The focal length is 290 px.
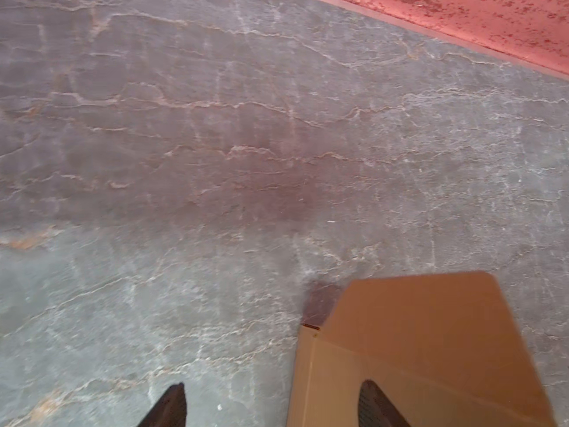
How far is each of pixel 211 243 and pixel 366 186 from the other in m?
0.150

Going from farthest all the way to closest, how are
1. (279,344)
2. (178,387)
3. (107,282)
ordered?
(279,344) > (107,282) > (178,387)

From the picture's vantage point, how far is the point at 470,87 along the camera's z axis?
0.351 m

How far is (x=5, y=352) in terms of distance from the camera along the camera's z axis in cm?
17.2

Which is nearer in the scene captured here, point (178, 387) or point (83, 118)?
point (178, 387)

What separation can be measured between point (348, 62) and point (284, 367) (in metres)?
0.271

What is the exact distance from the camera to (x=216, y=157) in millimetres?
242

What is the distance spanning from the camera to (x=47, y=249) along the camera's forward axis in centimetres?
19.2

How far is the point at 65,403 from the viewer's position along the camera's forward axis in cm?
17.5

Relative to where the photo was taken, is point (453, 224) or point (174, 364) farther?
point (453, 224)

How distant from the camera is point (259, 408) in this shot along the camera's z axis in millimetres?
210

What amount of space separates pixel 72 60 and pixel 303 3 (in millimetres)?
214

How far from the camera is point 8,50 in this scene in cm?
21.2

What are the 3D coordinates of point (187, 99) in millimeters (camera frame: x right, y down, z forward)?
(-81, -87, 245)

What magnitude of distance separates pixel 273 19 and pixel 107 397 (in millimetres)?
321

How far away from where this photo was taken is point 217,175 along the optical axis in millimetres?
239

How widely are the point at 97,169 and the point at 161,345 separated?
0.420 feet

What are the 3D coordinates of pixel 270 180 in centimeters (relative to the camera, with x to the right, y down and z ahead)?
(-1.2, -2.5, 25.2)

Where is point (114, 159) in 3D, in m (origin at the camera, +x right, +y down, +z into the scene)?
(-0.127, -0.037, 0.218)

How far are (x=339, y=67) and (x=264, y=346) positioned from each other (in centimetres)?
25.1

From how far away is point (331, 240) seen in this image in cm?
25.8

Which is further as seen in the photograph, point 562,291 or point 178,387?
point 562,291

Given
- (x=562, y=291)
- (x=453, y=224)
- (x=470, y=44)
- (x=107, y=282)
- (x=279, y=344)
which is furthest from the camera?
(x=470, y=44)
